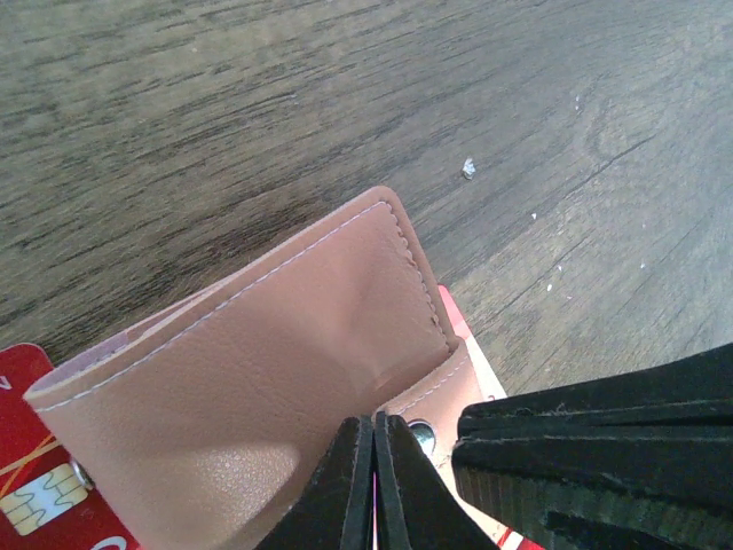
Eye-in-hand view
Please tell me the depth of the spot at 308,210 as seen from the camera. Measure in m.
Approximately 0.106 metres.
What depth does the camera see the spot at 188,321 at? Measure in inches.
I'd say 3.0 inches.
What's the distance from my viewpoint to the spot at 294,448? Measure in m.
Its depth is about 0.087 metres.
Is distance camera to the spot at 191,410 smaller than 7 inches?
Yes
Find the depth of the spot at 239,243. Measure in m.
Roughly 0.097 metres.
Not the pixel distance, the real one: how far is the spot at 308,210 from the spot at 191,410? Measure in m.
The distance is about 0.051 metres.
